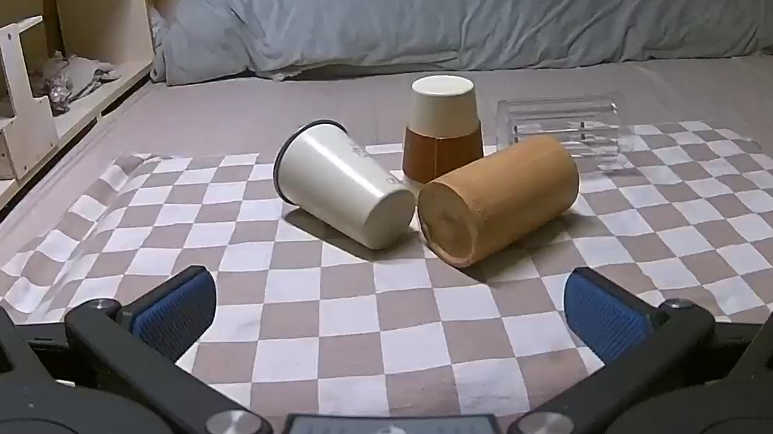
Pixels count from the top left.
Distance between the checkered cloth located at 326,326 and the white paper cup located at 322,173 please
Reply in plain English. It comes to 13.3cm.
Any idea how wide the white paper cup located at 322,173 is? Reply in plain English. Looks like 6.6cm.
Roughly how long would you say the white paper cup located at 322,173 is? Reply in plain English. 12.4cm, roughly.
